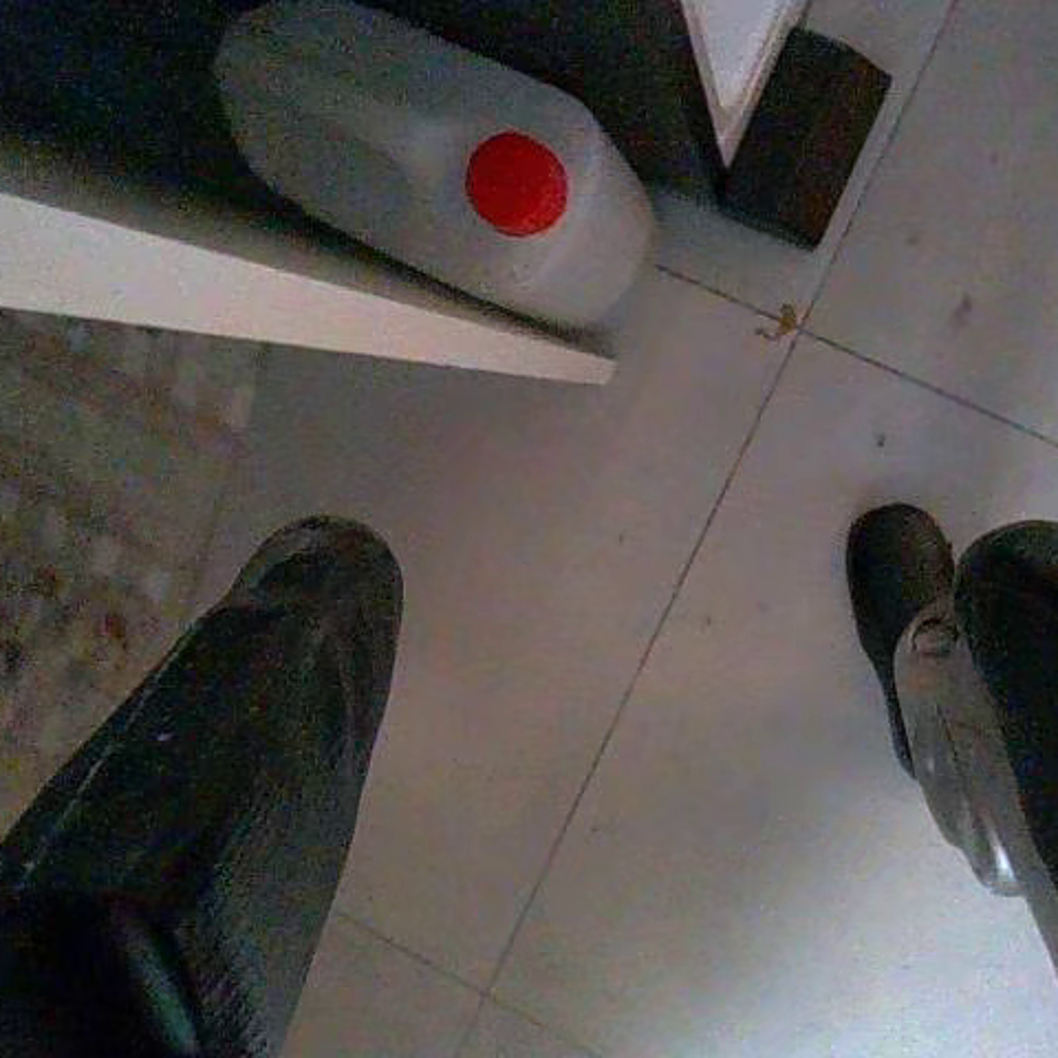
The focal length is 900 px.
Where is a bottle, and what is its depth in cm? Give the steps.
Position in the image: (455, 164)
Endpoints: (387, 251), (474, 56)
Apparent size = sqrt((474 - 387)^2 + (251 - 56)^2) = 214 px
Physical size: about 8.9 cm
Depth = focal length * physical size / apparent size = 900 * 8.9 / 214 = 37.4 cm
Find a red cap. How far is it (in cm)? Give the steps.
Position in the image: (514, 170)
Endpoints: (478, 147), (555, 223)
Apparent size = sqrt((555 - 478)^2 + (223 - 147)^2) = 108 px
Physical size: about 4.4 cm
Depth = focal length * physical size / apparent size = 900 * 4.4 / 108 = 36.7 cm
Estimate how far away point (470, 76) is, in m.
0.375
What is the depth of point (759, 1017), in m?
0.685
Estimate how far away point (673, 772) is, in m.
0.671
